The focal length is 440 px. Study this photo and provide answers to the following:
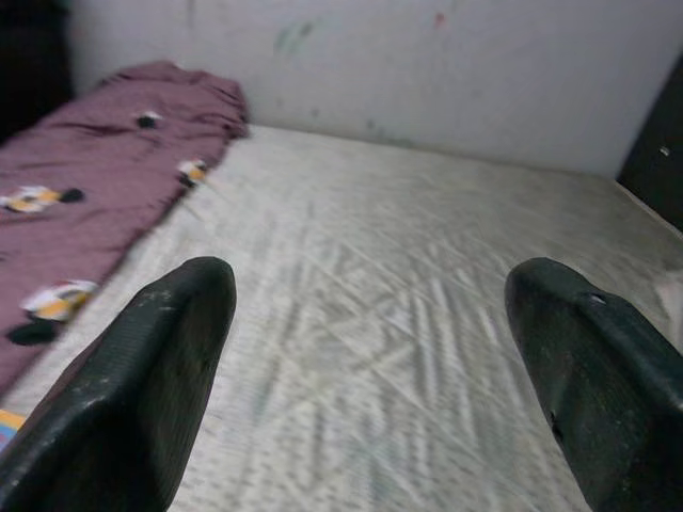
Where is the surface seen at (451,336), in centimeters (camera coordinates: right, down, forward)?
(16.9, 12.3, 68.0)

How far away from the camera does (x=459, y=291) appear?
2.565ft

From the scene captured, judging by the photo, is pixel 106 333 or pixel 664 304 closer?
pixel 106 333

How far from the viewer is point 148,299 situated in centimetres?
7.4

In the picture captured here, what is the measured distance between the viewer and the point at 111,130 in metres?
1.078

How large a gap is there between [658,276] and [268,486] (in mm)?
917

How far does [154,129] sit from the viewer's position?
1118 mm

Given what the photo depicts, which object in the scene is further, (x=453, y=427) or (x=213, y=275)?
(x=453, y=427)

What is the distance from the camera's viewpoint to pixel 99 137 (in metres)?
1.055

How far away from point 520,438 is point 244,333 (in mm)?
391

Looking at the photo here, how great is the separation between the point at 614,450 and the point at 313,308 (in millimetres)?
634

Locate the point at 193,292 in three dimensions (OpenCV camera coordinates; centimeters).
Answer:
(-2.7, 0.6, 7.9)

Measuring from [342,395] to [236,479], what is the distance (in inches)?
6.41

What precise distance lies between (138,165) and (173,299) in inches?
40.56

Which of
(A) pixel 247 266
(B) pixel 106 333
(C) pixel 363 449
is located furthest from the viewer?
(A) pixel 247 266

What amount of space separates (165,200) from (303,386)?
0.525m

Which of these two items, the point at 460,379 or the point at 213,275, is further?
the point at 460,379

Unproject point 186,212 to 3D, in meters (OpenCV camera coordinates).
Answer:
(-0.322, -0.092, 0.885)

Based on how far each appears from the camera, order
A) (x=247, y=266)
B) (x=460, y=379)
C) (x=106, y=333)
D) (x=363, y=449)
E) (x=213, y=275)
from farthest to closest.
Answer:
(x=247, y=266) > (x=460, y=379) > (x=363, y=449) > (x=213, y=275) > (x=106, y=333)

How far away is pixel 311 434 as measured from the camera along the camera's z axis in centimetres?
50.7

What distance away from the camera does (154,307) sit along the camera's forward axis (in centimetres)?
7.1

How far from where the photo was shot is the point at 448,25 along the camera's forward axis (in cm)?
123.7

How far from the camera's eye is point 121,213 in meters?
0.821
